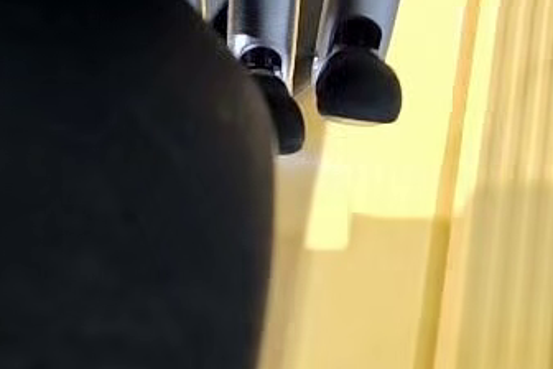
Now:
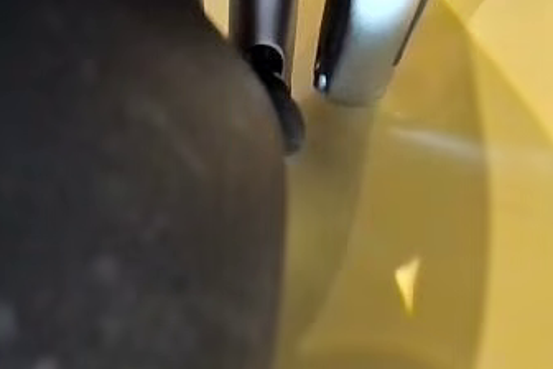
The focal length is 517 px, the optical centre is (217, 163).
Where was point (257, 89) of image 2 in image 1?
on the gripper
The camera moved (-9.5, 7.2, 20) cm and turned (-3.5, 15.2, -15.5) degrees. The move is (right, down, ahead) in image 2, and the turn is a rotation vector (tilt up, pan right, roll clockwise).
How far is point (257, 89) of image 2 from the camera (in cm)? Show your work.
Same point in image 1: it moves with the camera, so can't triangulate
Depth ≈ 7.1 cm
